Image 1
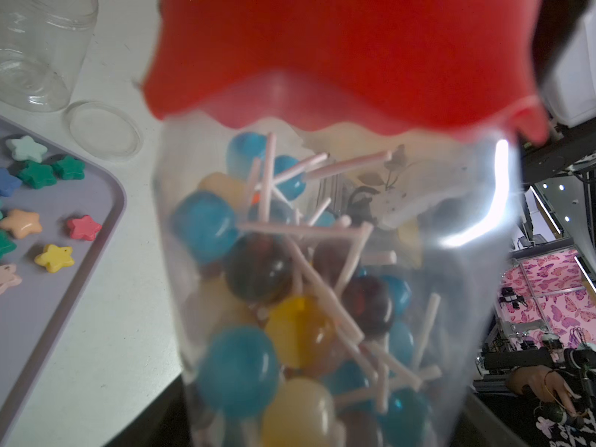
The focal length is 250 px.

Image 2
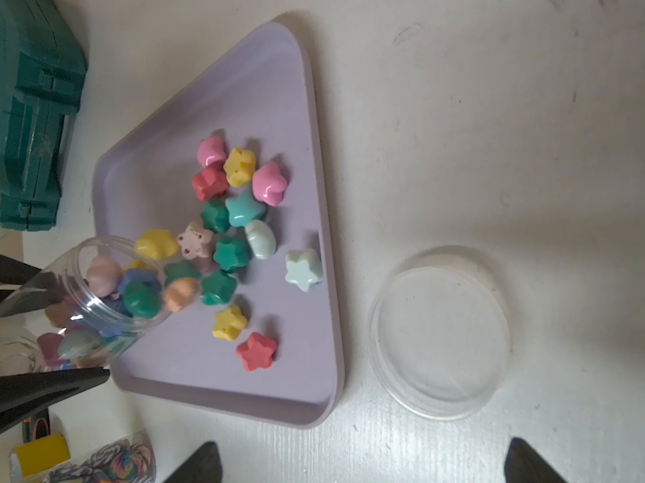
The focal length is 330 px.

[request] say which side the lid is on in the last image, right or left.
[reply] right
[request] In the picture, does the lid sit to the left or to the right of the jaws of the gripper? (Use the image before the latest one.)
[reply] left
